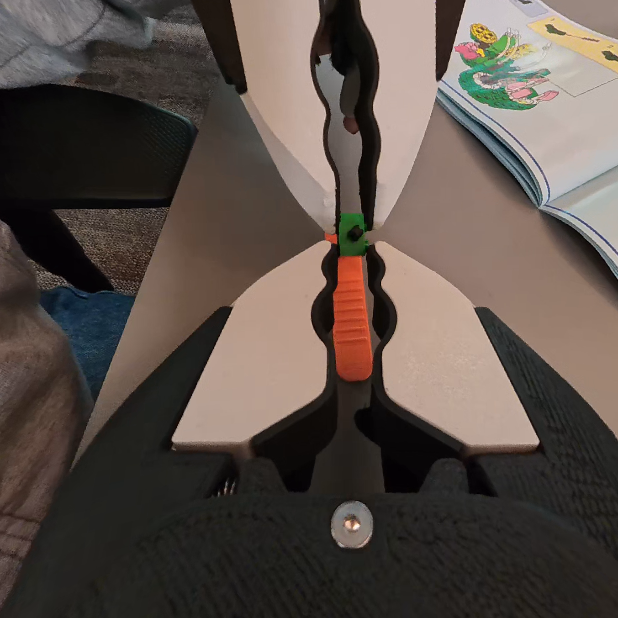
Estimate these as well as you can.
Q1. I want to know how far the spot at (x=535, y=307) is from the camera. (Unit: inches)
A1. 6.2 in

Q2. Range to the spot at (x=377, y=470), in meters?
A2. 0.144 m

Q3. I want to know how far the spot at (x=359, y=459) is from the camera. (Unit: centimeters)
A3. 14.6 cm

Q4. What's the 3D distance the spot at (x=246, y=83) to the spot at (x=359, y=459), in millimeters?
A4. 137 mm

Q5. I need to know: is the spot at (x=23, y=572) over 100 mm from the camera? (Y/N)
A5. N

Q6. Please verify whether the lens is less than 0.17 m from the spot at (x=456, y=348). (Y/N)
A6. Y

